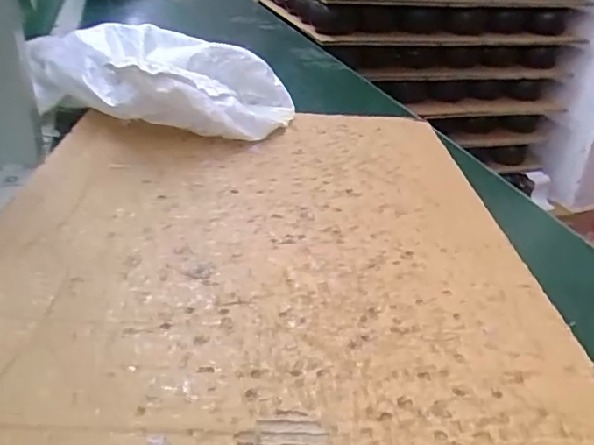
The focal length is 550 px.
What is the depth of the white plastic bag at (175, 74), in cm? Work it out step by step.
Edge pixels: (29, 62), (291, 97)
True size ≈ 26.7 cm
Size in the image = √((291 − 29)² + (97 − 62)²) = 264 px
Depth = focal length × true size ÷ size in the image = 550 × 26.7 ÷ 264 = 55.6 cm
